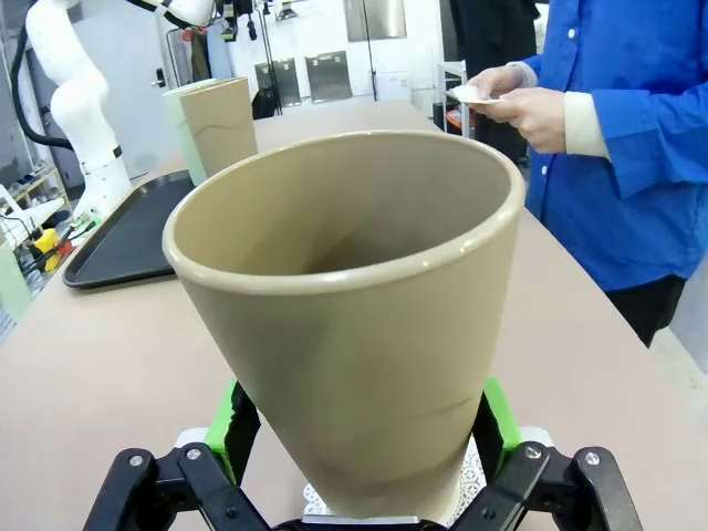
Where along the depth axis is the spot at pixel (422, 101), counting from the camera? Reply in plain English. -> It's about 402.2 cm away.
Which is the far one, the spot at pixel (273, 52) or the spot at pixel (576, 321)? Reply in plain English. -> The spot at pixel (273, 52) is the farther one.
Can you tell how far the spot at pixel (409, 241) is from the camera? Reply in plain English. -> Roughly 12.6 cm from the viewpoint.
